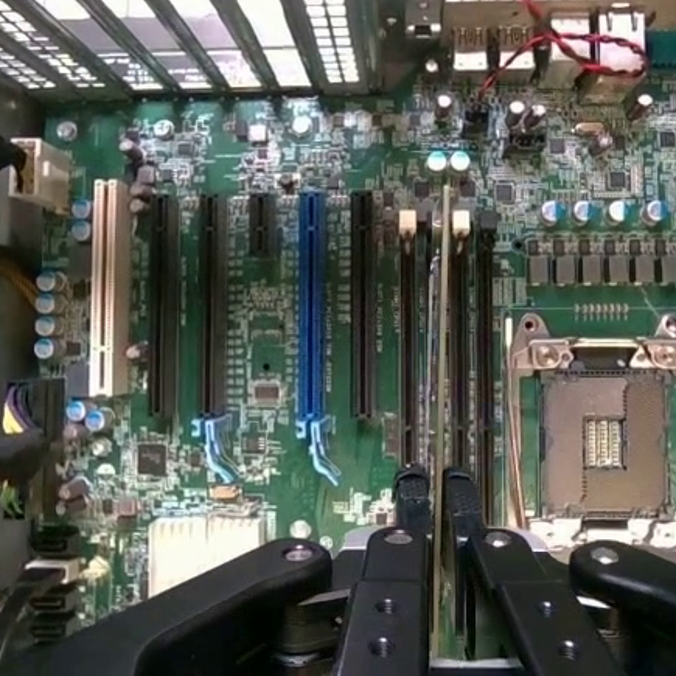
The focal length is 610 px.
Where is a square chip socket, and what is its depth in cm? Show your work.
Pixel: (592, 428)
Endpoints: (606, 372), (606, 518)
Size in pixels = 518 - 372 = 146 px
Real size: about 5.7 cm
Depth = focal length * real size / size in pixels = 610 * 5.7 / 146 = 23.8 cm
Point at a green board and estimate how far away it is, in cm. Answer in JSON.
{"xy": [274, 365], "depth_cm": 25.1}
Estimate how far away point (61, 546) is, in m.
0.24
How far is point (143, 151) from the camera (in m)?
0.26
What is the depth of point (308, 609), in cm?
9.8
